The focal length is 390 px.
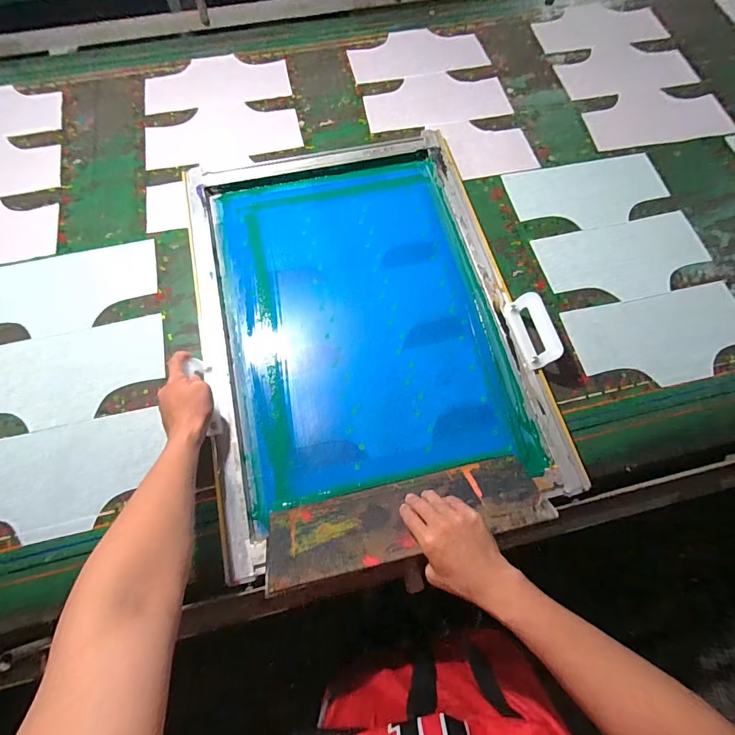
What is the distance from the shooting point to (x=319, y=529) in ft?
1.74

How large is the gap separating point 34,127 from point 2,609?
38.19 inches

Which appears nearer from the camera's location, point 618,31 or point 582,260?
point 582,260

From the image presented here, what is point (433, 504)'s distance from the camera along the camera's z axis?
502 mm

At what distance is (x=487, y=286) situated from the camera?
2.266 ft

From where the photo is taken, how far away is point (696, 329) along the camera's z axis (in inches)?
26.91

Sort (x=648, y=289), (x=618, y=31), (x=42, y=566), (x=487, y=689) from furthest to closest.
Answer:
(x=618, y=31) > (x=648, y=289) > (x=42, y=566) > (x=487, y=689)

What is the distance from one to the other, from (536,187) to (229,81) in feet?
2.47

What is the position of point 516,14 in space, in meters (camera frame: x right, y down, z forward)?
(0.393, -0.931, 1.022)

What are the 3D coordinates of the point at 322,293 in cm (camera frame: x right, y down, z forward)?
(-8.2, -13.5, 70.9)

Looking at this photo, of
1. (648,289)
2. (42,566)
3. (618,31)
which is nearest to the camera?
(42,566)

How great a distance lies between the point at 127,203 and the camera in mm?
790

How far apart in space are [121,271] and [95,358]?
173 millimetres

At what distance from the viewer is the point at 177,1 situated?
1313 mm

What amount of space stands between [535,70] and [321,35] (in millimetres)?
545

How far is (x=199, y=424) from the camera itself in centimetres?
52.4

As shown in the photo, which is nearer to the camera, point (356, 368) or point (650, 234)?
point (356, 368)

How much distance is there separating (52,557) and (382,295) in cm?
64.9

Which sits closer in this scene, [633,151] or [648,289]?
[648,289]

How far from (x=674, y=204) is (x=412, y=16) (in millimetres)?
814

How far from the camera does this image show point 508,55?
3.163ft

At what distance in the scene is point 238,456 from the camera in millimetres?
584

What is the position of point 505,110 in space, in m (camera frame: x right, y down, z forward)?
(0.314, -0.585, 0.882)
